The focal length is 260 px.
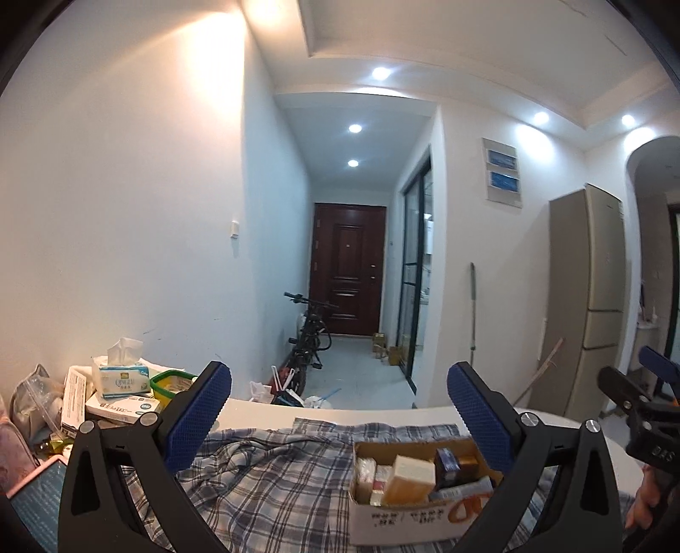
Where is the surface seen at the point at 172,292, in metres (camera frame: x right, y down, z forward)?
(-0.619, 0.020, 0.829)

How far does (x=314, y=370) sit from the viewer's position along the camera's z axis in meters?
2.724

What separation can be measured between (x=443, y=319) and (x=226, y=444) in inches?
58.14

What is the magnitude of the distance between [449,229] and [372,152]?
167.7cm

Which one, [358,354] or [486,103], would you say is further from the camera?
[358,354]

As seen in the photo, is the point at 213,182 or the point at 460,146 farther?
the point at 460,146

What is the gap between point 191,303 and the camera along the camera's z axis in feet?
3.168

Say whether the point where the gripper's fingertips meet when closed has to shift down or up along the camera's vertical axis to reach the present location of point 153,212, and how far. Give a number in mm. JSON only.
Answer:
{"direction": "up", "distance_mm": 281}

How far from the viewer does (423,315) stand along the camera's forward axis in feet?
8.229

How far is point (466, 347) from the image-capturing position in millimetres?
1564

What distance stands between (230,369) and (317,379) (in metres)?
1.272

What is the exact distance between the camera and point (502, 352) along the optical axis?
1.559m

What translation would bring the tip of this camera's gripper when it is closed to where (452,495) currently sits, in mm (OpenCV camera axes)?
(144, 229, 100)

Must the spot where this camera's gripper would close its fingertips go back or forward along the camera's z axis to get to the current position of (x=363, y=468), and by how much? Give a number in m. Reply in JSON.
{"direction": "forward", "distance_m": 0.154}

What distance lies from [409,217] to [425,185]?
58.7cm

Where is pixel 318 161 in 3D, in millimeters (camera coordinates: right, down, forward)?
(-265, -1617, 3093)

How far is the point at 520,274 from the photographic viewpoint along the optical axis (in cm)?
153.8

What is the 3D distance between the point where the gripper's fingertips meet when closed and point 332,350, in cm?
350.1

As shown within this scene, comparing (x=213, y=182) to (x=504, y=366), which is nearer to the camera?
(x=213, y=182)

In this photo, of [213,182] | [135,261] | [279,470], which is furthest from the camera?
[213,182]

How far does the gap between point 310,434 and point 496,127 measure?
2255 mm

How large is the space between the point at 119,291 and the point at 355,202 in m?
4.002

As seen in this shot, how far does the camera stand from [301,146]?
8.609 feet

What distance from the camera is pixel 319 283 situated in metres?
4.279

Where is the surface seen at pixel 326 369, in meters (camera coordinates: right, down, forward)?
(-0.142, 0.905, 2.783)

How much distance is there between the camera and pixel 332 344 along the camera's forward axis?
384.2cm

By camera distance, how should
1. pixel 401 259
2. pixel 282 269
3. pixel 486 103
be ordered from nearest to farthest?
pixel 486 103 < pixel 282 269 < pixel 401 259
